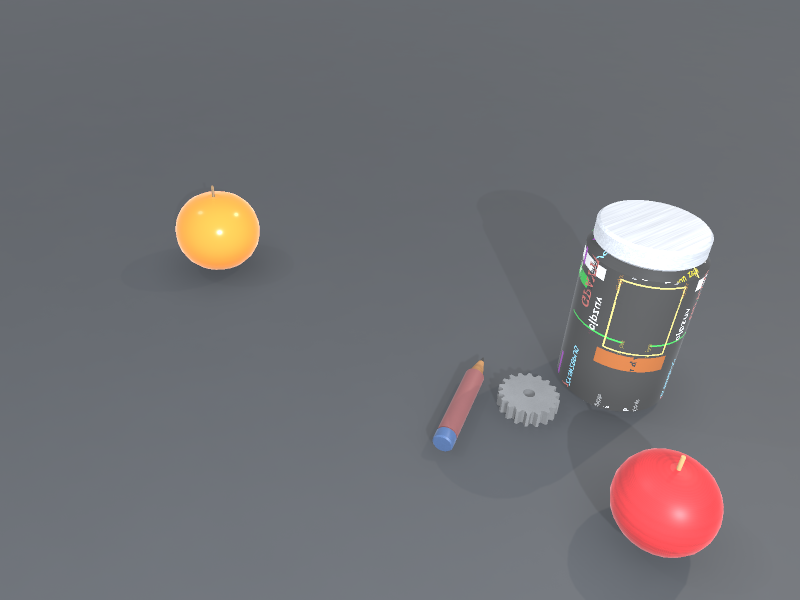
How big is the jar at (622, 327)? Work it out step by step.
Physical size ≈ 15.1 cm
Opposite edges: (596, 406), (664, 204)
Size in pixels = √((664 − 596)² + (406 − 204)²) = 213 px
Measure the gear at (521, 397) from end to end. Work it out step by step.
Physical size ≈ 4.3 cm
Opposite edges: (498, 392), (557, 407)
Size in pixels = √((557 − 498)² + (407 − 392)²) = 61 px
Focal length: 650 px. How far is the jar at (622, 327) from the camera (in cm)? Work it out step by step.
Distance from the camera = focal length × physical size / size in pixels = 650 × 15.1 / 213 = 46.1 cm
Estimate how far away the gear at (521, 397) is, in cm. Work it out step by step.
Distance from the camera = focal length × physical size / size in pixels = 650 × 4.3 / 61 = 45.8 cm
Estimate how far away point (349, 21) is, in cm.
149.7
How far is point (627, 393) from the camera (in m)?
0.464
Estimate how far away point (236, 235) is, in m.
0.583
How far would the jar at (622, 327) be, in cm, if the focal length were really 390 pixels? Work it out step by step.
Distance from the camera = focal length × physical size / size in pixels = 390 × 15.1 / 213 = 27.6 cm
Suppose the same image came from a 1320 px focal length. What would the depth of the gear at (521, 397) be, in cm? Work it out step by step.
Distance from the camera = focal length × physical size / size in pixels = 1320 × 4.3 / 61 = 93.0 cm
